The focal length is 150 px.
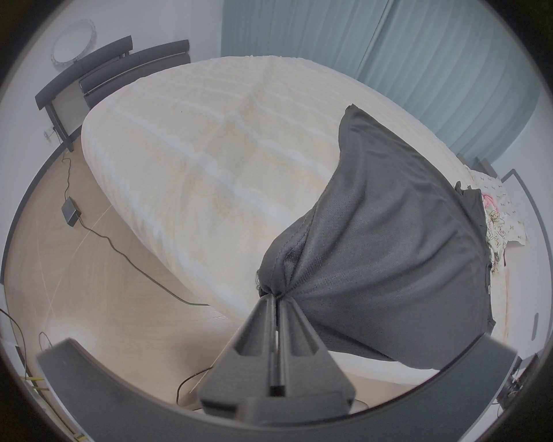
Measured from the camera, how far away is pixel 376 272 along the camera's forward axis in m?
0.110

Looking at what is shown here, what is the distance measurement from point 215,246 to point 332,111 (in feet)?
1.061

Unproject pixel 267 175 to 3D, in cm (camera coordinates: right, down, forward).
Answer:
(-0.8, -4.3, 13.9)

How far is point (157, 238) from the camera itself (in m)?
0.107

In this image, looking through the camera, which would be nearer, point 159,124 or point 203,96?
point 159,124

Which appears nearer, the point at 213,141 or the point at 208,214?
the point at 208,214

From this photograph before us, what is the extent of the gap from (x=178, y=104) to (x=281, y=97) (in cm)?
18.5

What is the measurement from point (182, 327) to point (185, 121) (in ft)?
1.846

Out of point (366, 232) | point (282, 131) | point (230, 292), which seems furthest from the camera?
point (282, 131)

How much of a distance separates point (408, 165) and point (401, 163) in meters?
0.026

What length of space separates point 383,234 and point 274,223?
4.26 inches

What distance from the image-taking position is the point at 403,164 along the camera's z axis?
20.1 cm

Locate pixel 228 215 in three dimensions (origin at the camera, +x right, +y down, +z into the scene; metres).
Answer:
(-0.037, -0.004, 0.114)

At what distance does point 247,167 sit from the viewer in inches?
5.44

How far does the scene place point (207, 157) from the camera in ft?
0.442

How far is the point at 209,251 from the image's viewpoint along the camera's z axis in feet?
0.335

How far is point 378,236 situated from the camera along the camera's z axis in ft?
0.414

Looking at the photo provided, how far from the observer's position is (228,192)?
122 millimetres

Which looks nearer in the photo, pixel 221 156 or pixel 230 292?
pixel 230 292

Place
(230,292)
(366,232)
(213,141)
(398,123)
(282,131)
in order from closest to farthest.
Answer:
(230,292) → (366,232) → (213,141) → (282,131) → (398,123)

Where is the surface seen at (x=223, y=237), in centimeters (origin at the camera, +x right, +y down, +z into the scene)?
(-3.9, 1.2, 10.7)

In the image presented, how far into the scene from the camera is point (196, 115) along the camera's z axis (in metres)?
0.166
